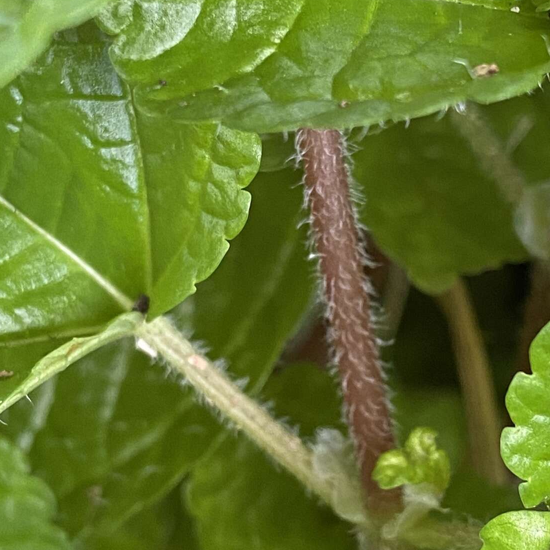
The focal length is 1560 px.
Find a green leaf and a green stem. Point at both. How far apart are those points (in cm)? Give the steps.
Green leaf: pixel (468, 185), depth ≈ 14.0 cm
Green stem: pixel (475, 383), depth ≈ 14.0 cm
Difference in the image plane ≈ 1.8 cm
Depth difference = 14.0 - 14.0 = 0.0 cm
Total distance = sqrt(difference in the image plane^2 + depth difference^2) = sqrt(1.8^2 + 0.0^2) = 1.8 cm
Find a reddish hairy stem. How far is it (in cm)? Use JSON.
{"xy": [354, 358], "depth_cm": 11.8}
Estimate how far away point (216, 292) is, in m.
0.135
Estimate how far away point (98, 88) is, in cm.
10.8
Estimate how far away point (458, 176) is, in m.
0.141
